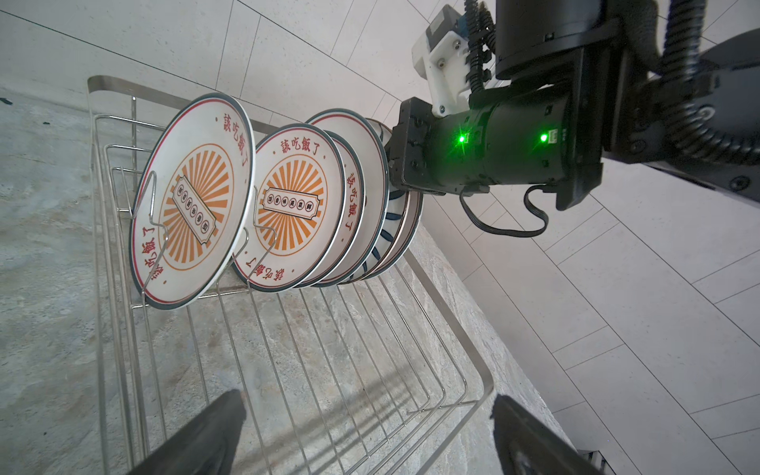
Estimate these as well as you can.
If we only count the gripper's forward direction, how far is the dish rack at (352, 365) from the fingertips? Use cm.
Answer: 18.4
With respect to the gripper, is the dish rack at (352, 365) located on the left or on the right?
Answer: left
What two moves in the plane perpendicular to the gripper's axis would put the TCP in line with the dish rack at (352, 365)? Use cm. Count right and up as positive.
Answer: -1.6, -18.5
